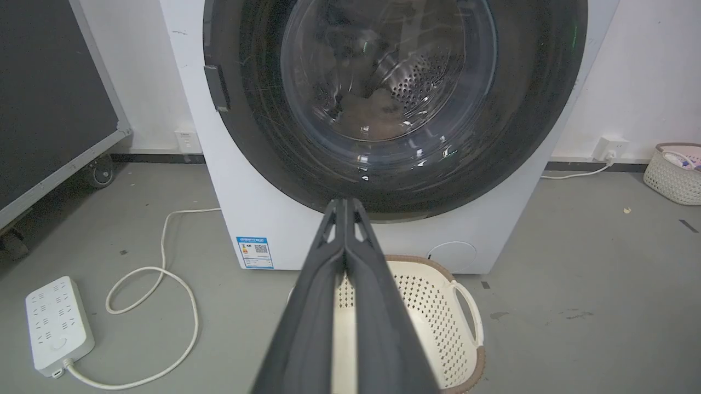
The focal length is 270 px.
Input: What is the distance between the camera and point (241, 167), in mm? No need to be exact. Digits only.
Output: 473
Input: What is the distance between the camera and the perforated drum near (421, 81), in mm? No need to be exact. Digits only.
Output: 414
